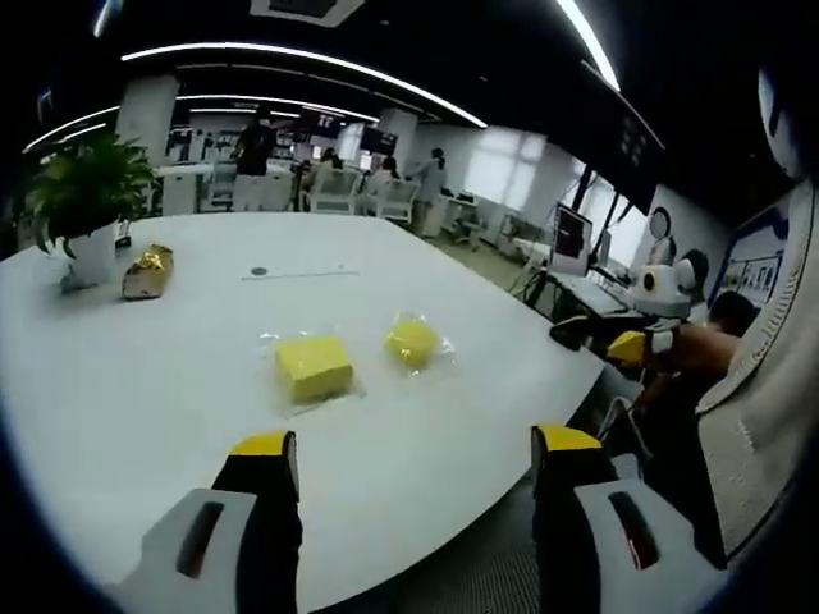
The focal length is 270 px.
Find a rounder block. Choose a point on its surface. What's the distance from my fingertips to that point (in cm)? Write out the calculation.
Where the fingertips would meet: pixel (410, 412), depth ≈ 12.4 cm
Rounder block: pixel (412, 343), depth ≈ 41.6 cm
Forward = object depth - fingertip depth = 41.6 - 12.4 = 29.2 cm
Right of the fingertips ≈ -0.3 cm
Down from the fingertips ≈ 0.5 cm
Straight-line distance = √(forward² + right² + down²) = √(29.2² + (-0.3)² + 0.5²) = 29.2 cm
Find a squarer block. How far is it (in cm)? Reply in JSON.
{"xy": [315, 365], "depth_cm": 31.0}
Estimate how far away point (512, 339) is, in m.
0.590
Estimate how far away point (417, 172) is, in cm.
334.1
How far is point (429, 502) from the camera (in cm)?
23.3
